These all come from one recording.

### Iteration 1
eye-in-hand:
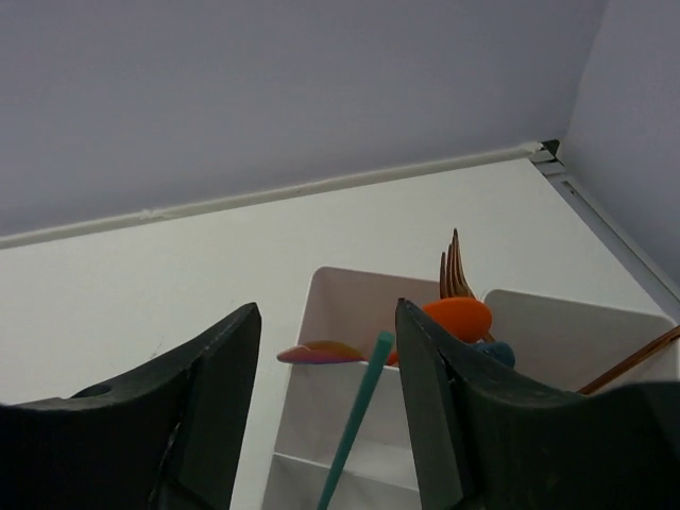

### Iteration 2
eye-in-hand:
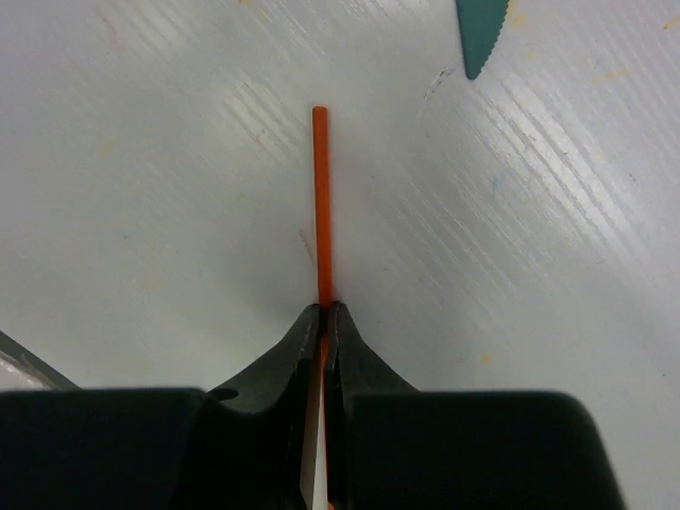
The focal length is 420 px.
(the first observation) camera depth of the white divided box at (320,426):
9.1 in

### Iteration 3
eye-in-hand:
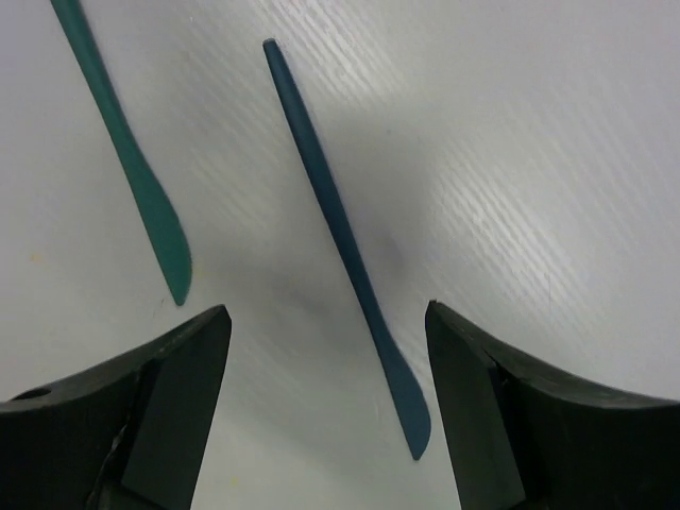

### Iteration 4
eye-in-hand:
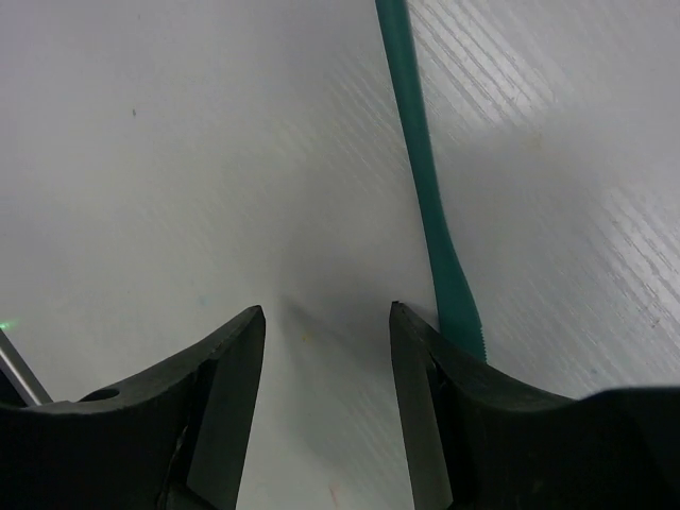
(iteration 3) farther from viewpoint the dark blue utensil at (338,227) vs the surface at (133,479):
The dark blue utensil at (338,227)
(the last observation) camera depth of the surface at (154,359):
7.8 in
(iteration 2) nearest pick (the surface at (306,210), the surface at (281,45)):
The surface at (281,45)
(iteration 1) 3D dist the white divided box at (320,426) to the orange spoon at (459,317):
3.9 in
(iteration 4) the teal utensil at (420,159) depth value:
5.3 in
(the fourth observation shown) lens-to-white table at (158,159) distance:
6.7 in
